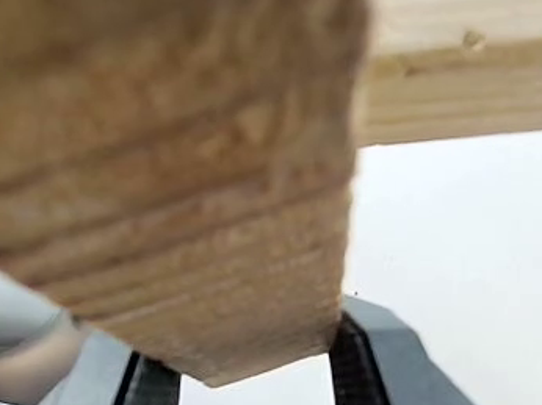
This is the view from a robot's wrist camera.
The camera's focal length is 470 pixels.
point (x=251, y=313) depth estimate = 7 cm.
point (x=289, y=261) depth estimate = 6 cm.
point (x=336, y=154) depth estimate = 5 cm.
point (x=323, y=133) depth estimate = 4 cm.
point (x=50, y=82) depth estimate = 3 cm.
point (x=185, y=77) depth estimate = 4 cm.
